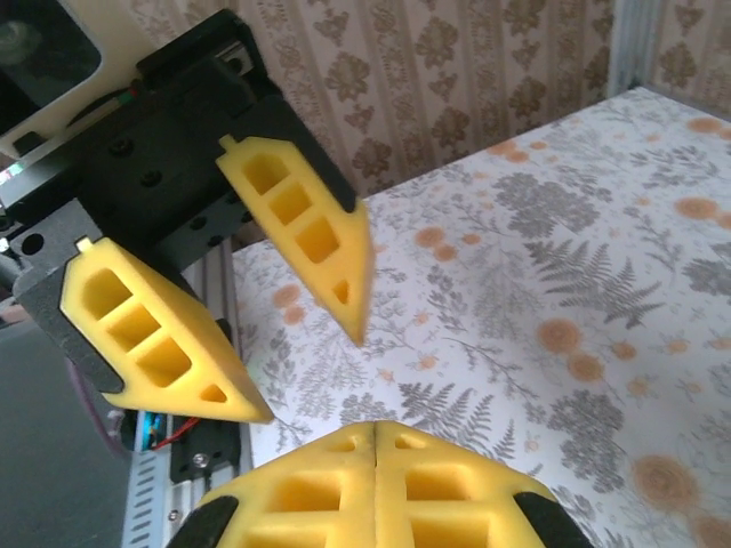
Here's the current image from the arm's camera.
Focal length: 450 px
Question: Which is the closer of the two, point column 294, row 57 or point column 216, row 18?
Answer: point column 216, row 18

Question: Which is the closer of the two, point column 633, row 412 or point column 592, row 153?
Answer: point column 633, row 412

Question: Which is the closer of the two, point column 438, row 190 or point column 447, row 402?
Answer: point column 447, row 402

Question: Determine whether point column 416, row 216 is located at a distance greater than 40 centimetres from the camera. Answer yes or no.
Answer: yes

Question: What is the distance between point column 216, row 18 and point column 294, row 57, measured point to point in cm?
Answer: 52.8 centimetres

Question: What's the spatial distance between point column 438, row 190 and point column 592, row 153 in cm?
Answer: 21.9 centimetres

